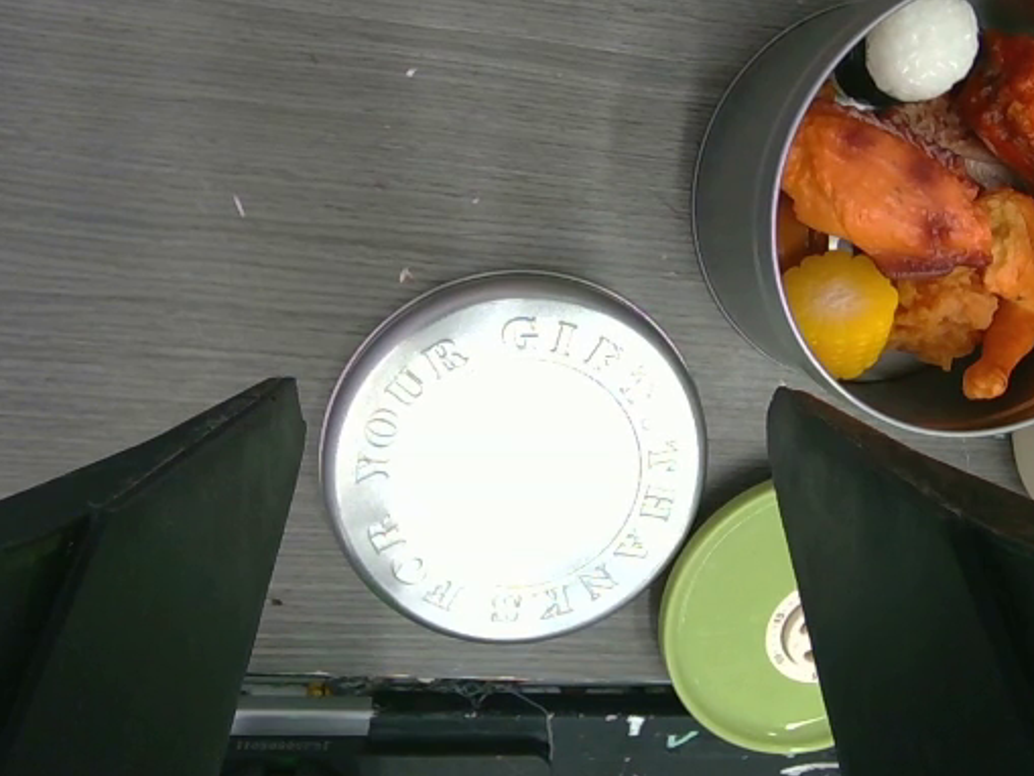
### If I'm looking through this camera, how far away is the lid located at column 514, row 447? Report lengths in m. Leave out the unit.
0.266

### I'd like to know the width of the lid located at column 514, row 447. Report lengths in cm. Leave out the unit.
13.0

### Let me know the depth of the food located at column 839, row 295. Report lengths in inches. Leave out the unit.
9.6

